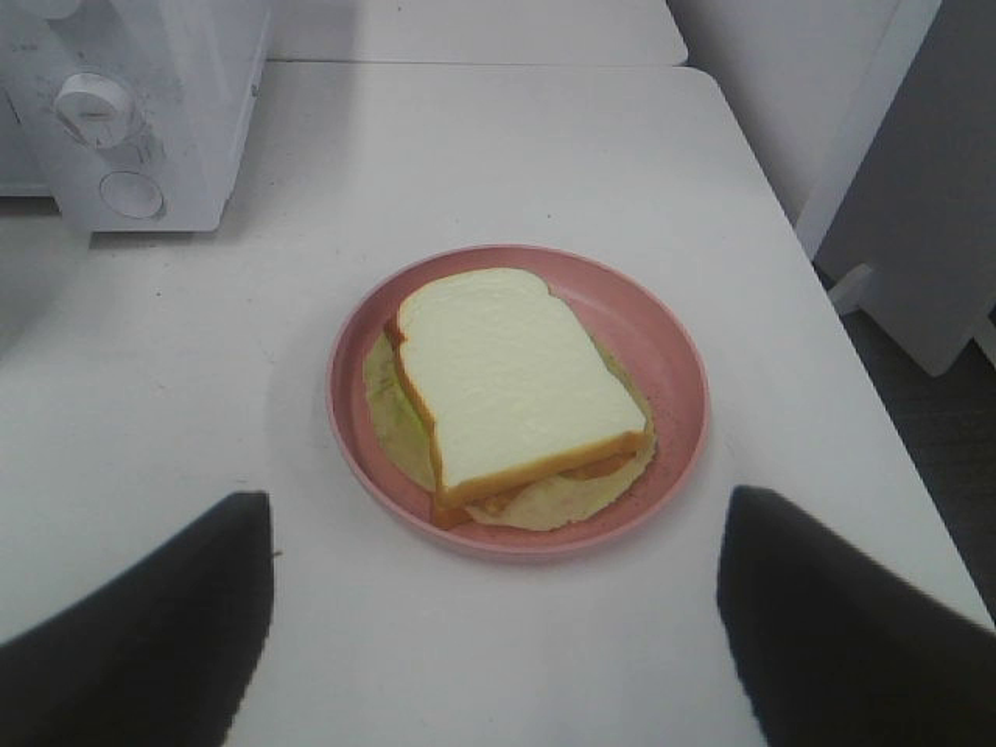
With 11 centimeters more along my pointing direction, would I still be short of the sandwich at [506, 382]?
Yes.
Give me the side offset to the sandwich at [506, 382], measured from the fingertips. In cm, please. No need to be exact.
Right by 1 centimeter.
